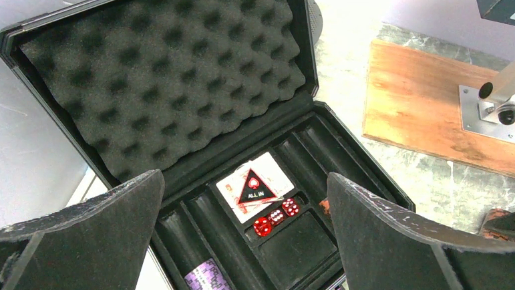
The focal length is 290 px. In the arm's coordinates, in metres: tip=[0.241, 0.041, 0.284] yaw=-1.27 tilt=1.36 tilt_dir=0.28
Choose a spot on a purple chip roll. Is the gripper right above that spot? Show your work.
Purple chip roll: pixel (210, 288)
Going straight down, the gripper lands at: (228, 245)
Error right in the picture ~ -0.019 m
Error up in the picture ~ -0.053 m
Picture right, in the arm's axes = (cos(yaw), sin(yaw)) = (cos(-1.27), sin(-1.27)) = (0.296, -0.955)
Picture up, in the arm's axes = (-sin(yaw), cos(yaw)) = (0.955, 0.296)
Move = error right * picture right + error up * picture up = -0.019 * (0.296, -0.955) + (-0.053) * (0.955, 0.296) = (-0.056, 0.002) m
Target = tip + move = (0.241, 0.041) + (-0.056, 0.002) = (0.185, 0.043) m
Distance to move = sqrt((-0.056)**2 + 0.002**2) = 0.056 m
Lined up (within 0.02 m)? 0.056 >= 0.02, so no
